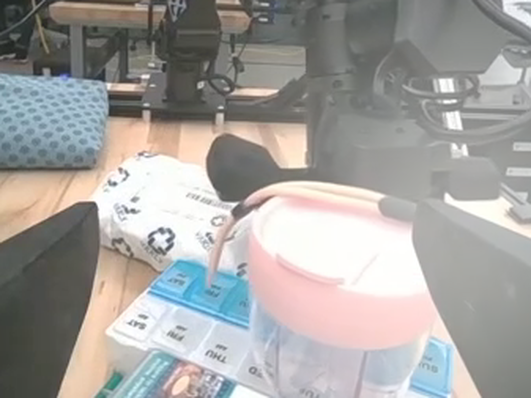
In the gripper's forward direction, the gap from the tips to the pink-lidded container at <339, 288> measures 74 mm.
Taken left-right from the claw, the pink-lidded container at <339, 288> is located 39 mm to the right.
